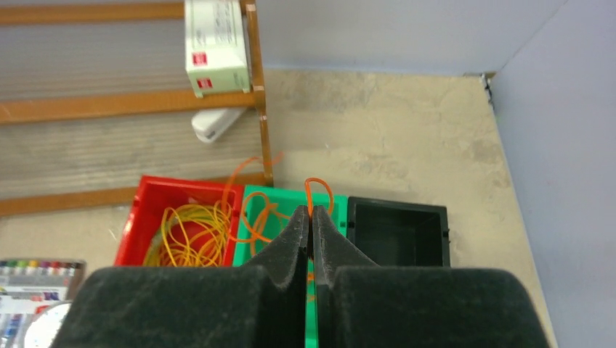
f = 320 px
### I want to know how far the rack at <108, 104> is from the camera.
The range from the camera to the rack at <108, 104> is 30.5 centimeters.

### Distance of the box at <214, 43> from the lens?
The box at <214, 43> sits 29.7 centimeters from the camera.

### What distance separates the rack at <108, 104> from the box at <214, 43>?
Measured in 3D, the distance from the rack at <108, 104> to the box at <214, 43> is 12.0 centimeters.

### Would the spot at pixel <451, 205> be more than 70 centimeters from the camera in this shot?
no

